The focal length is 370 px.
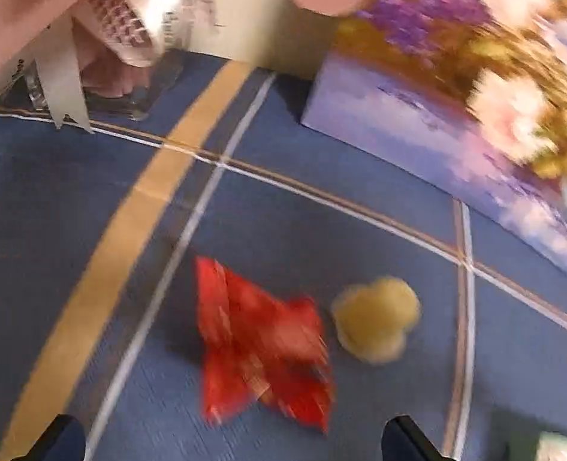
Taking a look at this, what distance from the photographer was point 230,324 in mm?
143

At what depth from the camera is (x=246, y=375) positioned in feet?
0.42

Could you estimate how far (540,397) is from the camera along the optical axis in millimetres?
217

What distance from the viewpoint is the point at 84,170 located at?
222 millimetres

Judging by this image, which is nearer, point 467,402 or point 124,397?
point 124,397

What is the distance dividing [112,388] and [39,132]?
0.21 metres

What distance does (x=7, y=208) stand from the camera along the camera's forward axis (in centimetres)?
19.1

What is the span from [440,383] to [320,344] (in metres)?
0.11

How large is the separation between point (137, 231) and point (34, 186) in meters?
0.09

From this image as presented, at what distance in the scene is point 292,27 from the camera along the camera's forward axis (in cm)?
31.4

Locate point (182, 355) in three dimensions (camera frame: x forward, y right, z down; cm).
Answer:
(17.0, -5.0, 6.1)

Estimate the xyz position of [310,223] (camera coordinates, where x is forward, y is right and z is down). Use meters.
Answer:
(0.241, 0.017, -0.005)

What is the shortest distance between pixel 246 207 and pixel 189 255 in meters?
0.05

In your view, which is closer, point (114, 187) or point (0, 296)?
point (0, 296)

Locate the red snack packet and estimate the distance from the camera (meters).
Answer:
[263, 347], 0.134 meters

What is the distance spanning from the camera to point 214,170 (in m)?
0.25

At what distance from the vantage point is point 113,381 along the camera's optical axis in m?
0.15

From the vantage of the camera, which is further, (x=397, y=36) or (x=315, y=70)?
(x=315, y=70)
